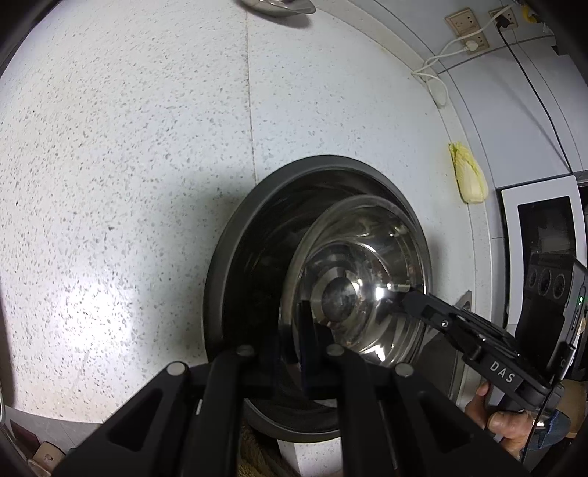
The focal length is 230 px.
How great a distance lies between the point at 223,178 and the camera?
5.53 inches

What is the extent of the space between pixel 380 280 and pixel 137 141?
0.199 m

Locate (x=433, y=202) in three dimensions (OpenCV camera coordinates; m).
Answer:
(0.220, -0.070, 0.296)

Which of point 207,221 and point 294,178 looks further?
point 207,221

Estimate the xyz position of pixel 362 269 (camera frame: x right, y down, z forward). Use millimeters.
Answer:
(52, 15, 157)

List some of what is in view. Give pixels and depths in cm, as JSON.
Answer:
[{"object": "speckled bench", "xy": [110, 184], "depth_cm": 10.2}, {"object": "larger basin", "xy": [235, 264], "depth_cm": 9.6}, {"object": "shiny round steel bowl", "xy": [368, 279], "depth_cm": 16.0}]

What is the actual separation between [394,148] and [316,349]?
0.889 ft

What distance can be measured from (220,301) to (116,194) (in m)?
0.094

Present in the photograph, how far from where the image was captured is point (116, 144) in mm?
103

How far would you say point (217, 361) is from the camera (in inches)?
2.65

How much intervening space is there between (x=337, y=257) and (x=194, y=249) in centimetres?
9.0

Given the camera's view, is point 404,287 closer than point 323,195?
No

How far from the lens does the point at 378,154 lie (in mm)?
229

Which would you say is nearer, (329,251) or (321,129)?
(329,251)

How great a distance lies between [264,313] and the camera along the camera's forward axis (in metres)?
0.105

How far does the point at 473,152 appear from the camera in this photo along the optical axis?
1.282ft

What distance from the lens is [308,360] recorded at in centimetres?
7.3

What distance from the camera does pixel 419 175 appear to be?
11.05 inches
